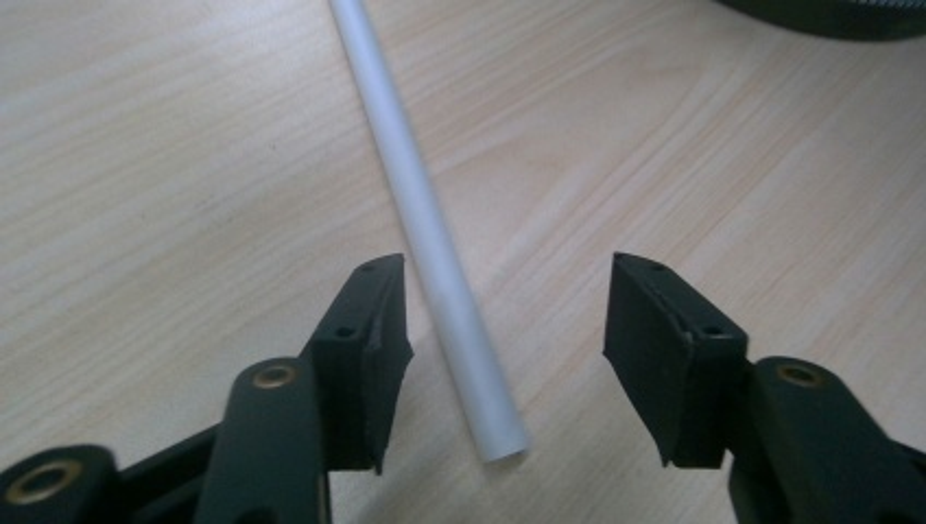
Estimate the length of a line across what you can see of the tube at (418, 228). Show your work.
Actual span ≈ 1.3 cm
Edges: (405, 234), (444, 220)
Apparent span = √((444 - 405)² + (234 - 220)²) = 41 px
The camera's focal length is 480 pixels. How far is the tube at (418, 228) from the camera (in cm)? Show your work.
Distance = focal length · actual span / apparent span = 480 · 1.3 / 41 = 15.2 cm
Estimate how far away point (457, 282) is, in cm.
14.0
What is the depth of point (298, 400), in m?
0.063
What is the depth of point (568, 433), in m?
0.125
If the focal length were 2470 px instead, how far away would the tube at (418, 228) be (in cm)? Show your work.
Distance = focal length · actual span / apparent span = 2470 · 1.3 / 41 = 78.3 cm
